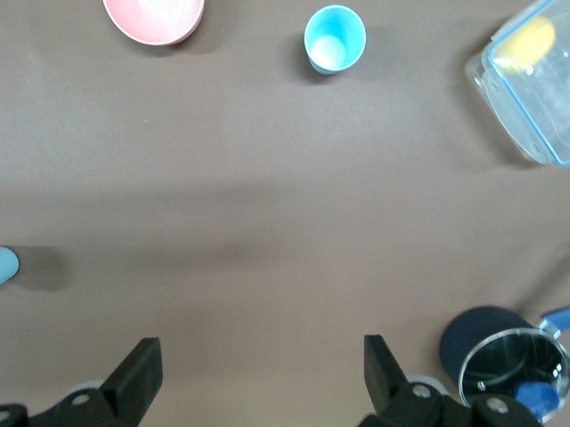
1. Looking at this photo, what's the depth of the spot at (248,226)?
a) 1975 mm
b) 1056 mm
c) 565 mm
c
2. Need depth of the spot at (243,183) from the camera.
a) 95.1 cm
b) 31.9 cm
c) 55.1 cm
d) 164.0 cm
c
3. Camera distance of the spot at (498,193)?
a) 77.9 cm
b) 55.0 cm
b
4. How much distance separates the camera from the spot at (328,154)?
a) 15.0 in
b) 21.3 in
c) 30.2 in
b
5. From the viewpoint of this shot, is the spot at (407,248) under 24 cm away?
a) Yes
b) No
b
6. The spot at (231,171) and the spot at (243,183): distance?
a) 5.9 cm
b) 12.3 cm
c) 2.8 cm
c
